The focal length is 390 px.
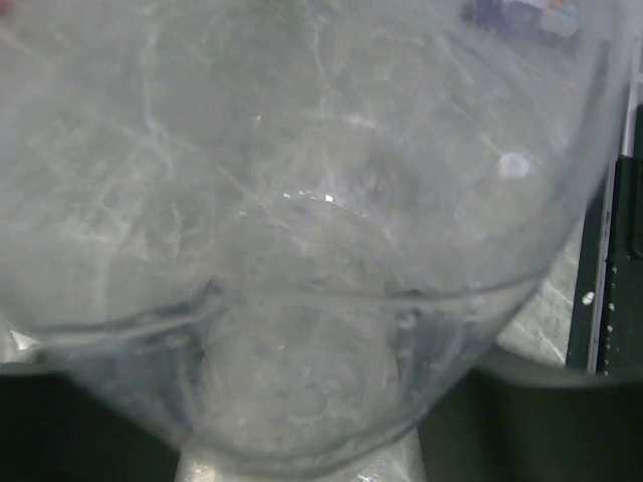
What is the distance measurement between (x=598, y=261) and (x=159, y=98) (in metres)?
0.457

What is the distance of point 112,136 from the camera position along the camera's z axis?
37.4 cm

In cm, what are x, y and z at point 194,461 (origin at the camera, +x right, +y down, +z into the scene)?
(-2.4, 4.2, 7.5)

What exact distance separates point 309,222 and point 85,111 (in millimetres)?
247

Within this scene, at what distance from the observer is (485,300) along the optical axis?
344mm

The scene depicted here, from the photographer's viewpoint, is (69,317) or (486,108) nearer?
(69,317)

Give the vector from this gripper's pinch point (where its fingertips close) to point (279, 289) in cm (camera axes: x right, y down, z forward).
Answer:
(-2.8, 2.1, 18.4)

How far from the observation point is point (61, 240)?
333 millimetres

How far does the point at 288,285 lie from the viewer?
1.098ft

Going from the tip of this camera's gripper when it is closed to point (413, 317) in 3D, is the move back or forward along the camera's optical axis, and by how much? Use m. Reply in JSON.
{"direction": "forward", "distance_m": 0.184}

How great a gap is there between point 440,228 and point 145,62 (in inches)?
13.60

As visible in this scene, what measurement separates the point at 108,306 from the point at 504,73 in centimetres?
46.9

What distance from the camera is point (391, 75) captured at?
1.400 feet

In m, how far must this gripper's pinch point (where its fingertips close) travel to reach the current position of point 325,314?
0.185

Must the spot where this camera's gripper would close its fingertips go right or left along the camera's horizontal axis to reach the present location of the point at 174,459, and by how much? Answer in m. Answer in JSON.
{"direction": "left", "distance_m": 0.018}

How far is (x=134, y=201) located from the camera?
0.351 meters

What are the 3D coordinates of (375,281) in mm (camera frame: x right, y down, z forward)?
(48, 33, 342)

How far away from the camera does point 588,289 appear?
0.358 meters

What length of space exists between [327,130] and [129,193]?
7.73 inches

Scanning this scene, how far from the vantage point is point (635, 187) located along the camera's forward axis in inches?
15.64

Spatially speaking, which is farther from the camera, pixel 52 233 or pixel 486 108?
pixel 486 108

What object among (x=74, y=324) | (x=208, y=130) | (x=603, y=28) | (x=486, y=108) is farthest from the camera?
(x=603, y=28)

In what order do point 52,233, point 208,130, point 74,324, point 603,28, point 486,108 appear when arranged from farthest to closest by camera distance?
point 603,28
point 486,108
point 208,130
point 52,233
point 74,324

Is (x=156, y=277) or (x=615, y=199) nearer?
(x=156, y=277)

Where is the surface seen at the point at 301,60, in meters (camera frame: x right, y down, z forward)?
(-0.020, -0.198, 0.425)

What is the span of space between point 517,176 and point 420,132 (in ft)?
0.352

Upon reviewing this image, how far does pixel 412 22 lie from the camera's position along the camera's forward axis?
0.460 metres
